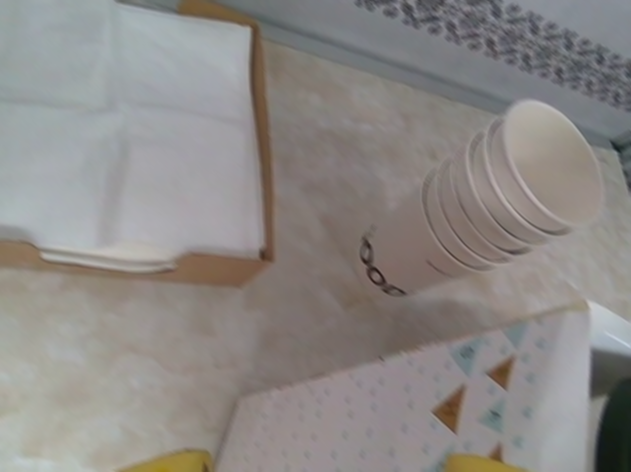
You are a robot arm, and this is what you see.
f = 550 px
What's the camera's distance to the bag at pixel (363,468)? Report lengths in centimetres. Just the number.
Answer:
20.8
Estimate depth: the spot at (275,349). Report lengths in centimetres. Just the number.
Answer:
41.3
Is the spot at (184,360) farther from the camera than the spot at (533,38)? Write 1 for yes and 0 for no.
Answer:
0
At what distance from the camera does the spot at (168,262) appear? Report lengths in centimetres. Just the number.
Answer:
35.6
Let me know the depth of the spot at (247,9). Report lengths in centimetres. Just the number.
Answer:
55.5
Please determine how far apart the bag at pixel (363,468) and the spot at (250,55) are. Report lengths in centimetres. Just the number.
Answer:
34.6
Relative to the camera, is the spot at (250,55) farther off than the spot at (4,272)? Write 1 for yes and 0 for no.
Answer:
1
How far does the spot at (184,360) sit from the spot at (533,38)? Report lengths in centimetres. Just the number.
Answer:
52.2
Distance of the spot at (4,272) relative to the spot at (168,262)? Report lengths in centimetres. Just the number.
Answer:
10.1
